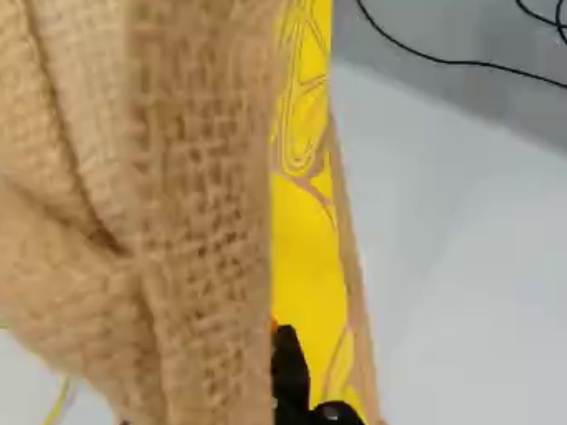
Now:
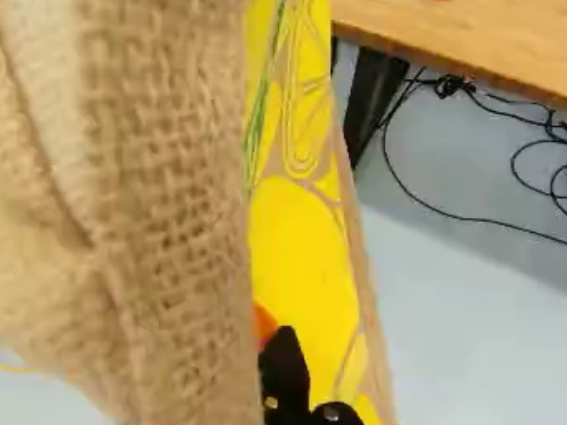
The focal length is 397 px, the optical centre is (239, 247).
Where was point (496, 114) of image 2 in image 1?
out of view
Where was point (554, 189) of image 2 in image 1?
[560, 16]
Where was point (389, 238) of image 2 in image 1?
[352, 95]
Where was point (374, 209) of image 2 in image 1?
[333, 54]
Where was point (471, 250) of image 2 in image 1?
[456, 104]
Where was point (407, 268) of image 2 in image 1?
[375, 134]
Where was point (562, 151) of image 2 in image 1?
out of view
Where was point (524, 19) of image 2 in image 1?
out of view
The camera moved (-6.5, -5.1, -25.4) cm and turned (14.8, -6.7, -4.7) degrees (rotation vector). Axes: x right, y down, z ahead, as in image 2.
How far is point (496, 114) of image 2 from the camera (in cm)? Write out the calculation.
Match in image 1: out of view, so can't triangulate
Estimated depth ≈ 114.0 cm
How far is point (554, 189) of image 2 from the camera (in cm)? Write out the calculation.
Match in image 1: (560, 16)
Lens distortion: too large to triangulate
Estimated depth ≈ 106.2 cm
